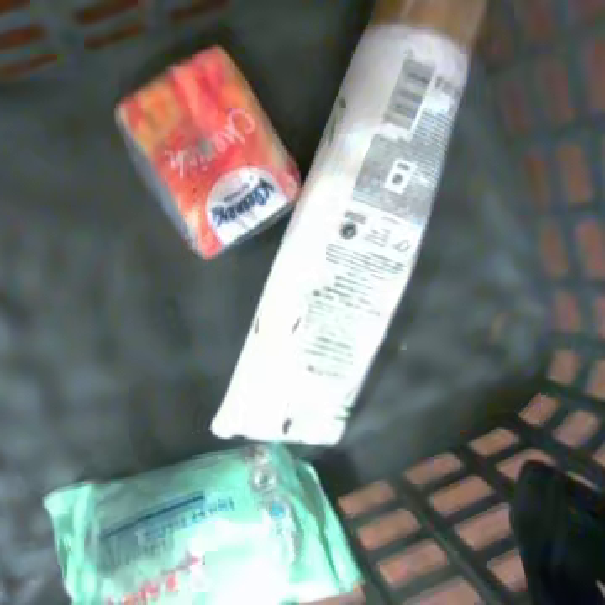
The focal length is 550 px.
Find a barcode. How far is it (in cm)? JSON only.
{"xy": [415, 78], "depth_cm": 22.4}
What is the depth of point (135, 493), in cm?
25.4
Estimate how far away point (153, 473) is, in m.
0.264
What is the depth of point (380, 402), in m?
0.283
